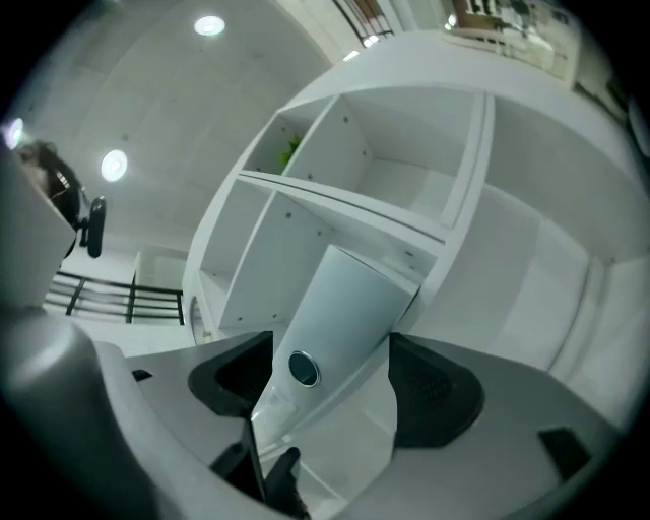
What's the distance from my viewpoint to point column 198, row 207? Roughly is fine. Estimated at 239 cm.
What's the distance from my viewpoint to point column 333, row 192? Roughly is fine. Estimated at 21 cm.
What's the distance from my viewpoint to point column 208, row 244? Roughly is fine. Estimated at 50 cm.
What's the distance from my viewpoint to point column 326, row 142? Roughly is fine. Estimated at 31 cm.
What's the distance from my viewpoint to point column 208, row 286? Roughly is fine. Estimated at 47 cm.
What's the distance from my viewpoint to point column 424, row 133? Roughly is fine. Estimated at 26 cm.
